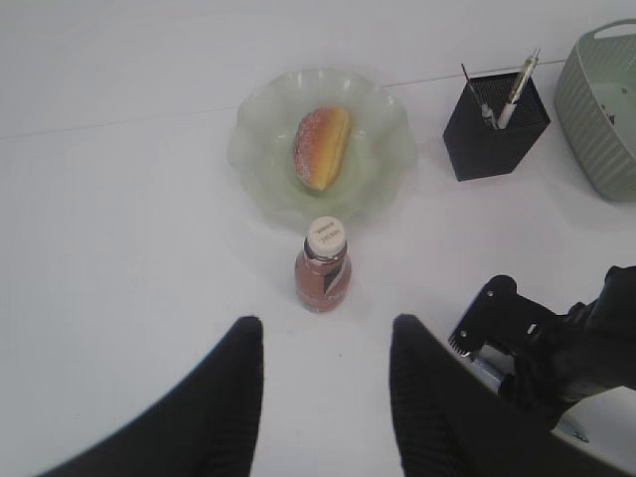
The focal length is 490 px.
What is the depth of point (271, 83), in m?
0.60
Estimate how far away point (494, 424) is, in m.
0.07
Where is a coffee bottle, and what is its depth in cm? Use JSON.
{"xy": [323, 266], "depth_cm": 42.5}
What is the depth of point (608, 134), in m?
0.55
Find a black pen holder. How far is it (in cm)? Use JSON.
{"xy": [496, 125], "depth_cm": 52.7}
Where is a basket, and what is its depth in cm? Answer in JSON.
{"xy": [601, 110], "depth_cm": 55.3}
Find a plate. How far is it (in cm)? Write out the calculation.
Pixel: (259, 153)
Edge pixels: (249, 193), (395, 100)
Size in pixels = sqrt((395 - 249)^2 + (193 - 100)^2) = 173 px
Physical size: about 21.4 cm
Depth = focal length * physical size / size in pixels = 490 * 21.4 / 173 = 60.6 cm
